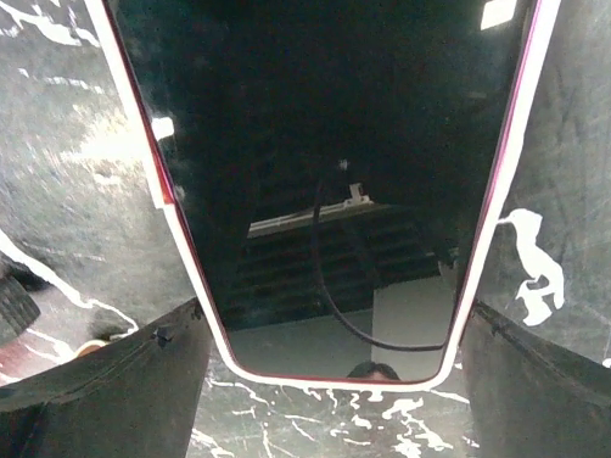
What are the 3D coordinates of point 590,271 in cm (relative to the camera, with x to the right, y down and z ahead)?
(8.2, 1.2, 13.0)

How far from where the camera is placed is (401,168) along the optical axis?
107 millimetres

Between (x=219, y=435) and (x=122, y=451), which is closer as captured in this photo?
(x=122, y=451)

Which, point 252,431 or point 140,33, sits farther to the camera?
point 252,431

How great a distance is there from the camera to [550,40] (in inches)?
3.46

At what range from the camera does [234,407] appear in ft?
0.702

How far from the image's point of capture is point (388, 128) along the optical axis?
10.1 cm

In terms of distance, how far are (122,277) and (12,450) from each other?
0.096 metres

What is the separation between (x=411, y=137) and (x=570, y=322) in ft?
0.304

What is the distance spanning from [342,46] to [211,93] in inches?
1.13

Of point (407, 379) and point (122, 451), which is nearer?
point (122, 451)

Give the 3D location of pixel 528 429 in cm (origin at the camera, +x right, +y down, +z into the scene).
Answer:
(4.4, 4.0, 9.0)

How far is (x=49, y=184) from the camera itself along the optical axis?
12.8cm

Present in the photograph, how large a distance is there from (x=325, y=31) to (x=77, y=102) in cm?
5.8

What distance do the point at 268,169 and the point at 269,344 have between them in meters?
0.067

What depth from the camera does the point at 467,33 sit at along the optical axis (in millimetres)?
86

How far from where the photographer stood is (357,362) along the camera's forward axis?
156 mm

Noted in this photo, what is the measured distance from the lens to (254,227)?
4.86 inches

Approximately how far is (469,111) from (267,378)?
0.382 feet

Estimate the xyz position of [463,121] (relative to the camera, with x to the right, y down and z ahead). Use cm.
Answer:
(3.3, -2.2, 9.8)

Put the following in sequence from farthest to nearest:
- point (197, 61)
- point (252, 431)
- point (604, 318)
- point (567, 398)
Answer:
point (252, 431) > point (604, 318) > point (197, 61) > point (567, 398)

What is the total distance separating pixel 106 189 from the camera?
12.7 cm

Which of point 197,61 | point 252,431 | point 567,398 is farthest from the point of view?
point 252,431
